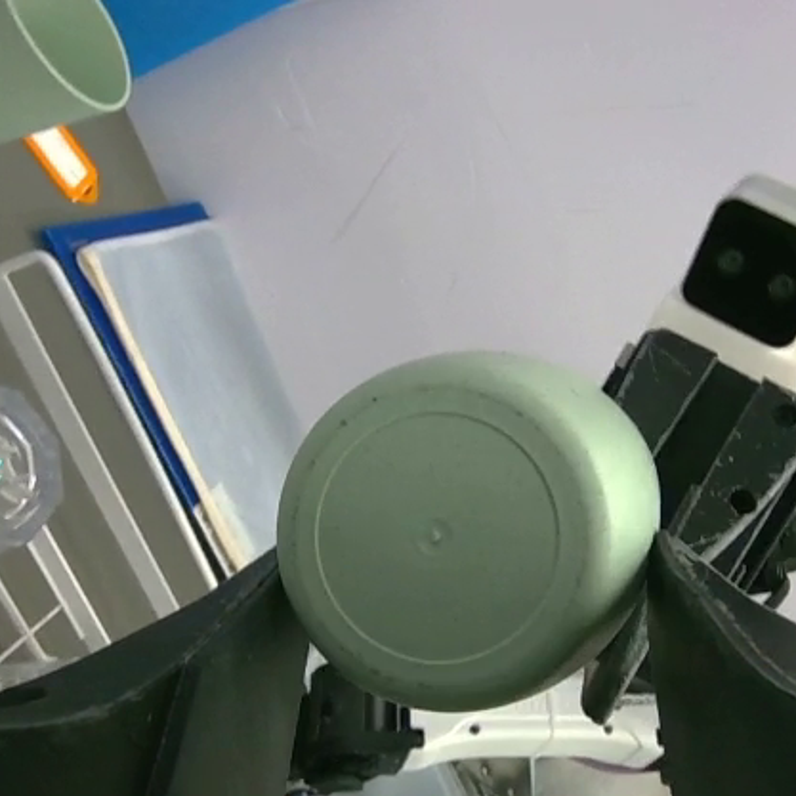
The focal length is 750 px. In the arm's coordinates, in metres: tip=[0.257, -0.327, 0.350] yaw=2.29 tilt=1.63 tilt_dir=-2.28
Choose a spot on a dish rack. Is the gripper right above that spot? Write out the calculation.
Dish rack: pixel (18, 606)
Spot straight below the gripper: left of the image
Error right in the image ≈ 0.092 m
Error up in the image ≈ 0.146 m
Image right, in the arm's axes = (cos(yaw), sin(yaw)) = (cos(2.29), sin(2.29)) = (-0.659, 0.752)
Image up, in the arm's axes = (-sin(yaw), cos(yaw)) = (-0.752, -0.659)
Move = error right × image right + error up × image up = 0.092 × (-0.659, 0.752) + 0.146 × (-0.752, -0.659) = (-0.170, -0.027) m
New position = tip + move = (0.257, -0.327) + (-0.170, -0.027) = (0.087, -0.354) m
Length of the move = √((-0.170)² + (-0.027)²) = 0.172 m
Lined up (within 0.02 m)? 0.172 ≥ 0.02, so no
